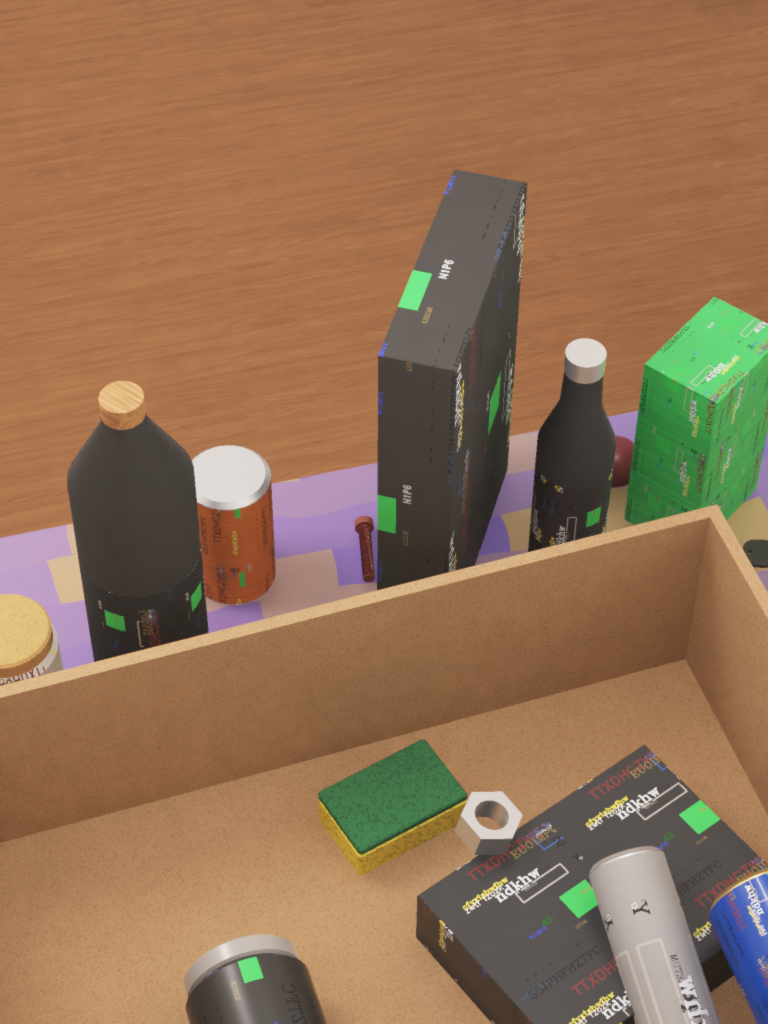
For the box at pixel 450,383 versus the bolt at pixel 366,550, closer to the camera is the box.
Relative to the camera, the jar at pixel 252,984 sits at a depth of 1.4 m.
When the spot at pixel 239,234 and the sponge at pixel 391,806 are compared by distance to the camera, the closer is the sponge at pixel 391,806.
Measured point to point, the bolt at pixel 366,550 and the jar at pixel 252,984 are 0.4 m apart.
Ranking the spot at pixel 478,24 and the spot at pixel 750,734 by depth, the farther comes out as the spot at pixel 478,24.
